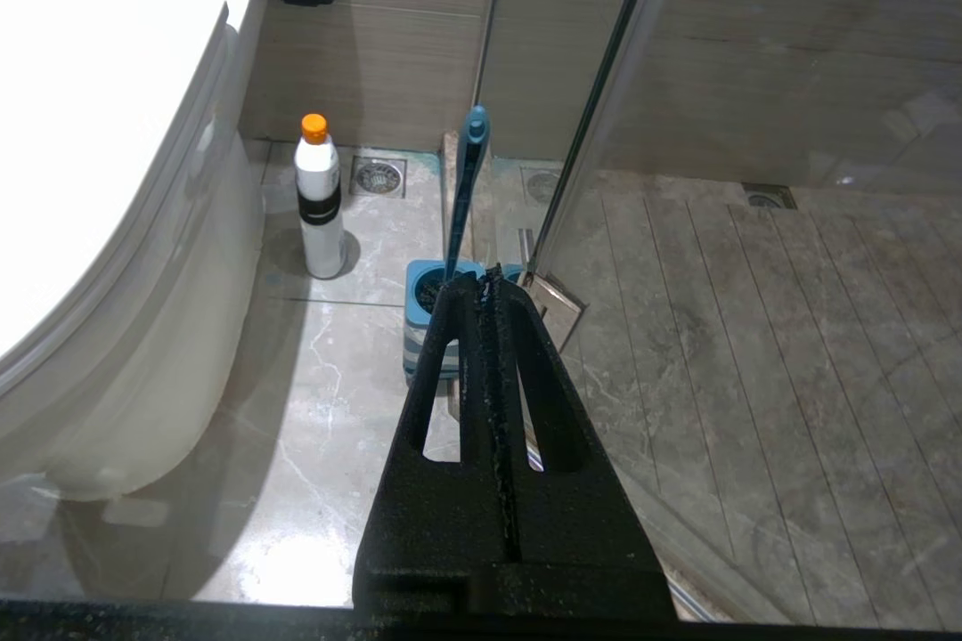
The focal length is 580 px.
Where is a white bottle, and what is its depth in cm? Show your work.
Position in the image: (318, 158)
Edge pixels: (298, 198), (341, 194)
Size in pixels = sqrt((341 - 298)^2 + (198 - 194)^2) = 43 px
Actual size ≈ 5.8 cm
Distance from the camera = focal length * actual size / size in pixels = 580 * 5.8 / 43 = 78.2 cm
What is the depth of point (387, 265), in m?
0.940
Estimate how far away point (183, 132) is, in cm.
46.6
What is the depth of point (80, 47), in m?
0.493
